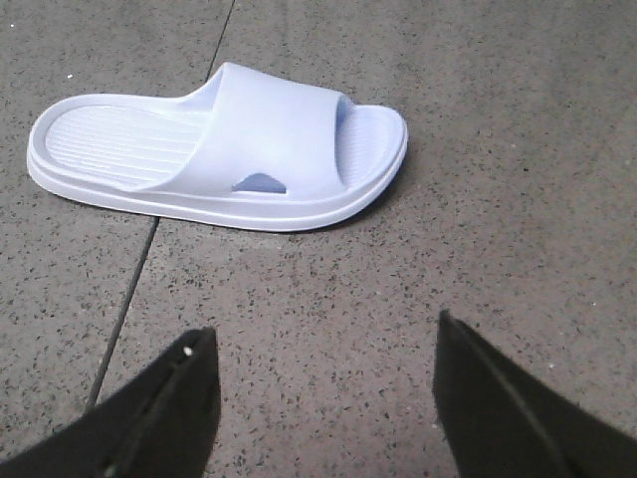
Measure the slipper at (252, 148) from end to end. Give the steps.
Actual span: about 23.1 cm
Endpoints: (40, 116), (398, 170)
Apparent span = sqrt((398 - 40)^2 + (170 - 116)^2) = 362 px
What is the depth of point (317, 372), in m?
0.24
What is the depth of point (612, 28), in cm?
45.7
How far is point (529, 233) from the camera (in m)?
0.30
